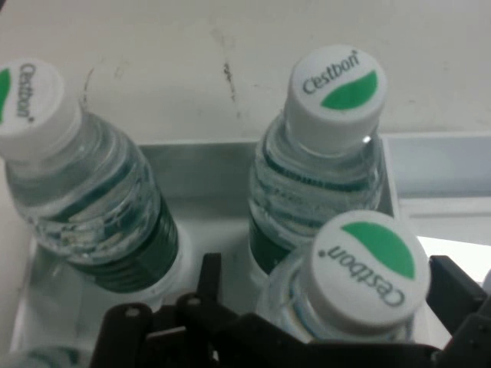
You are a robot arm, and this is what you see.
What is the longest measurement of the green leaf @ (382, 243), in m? 0.020 meters.
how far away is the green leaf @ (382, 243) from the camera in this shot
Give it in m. 0.131 meters.
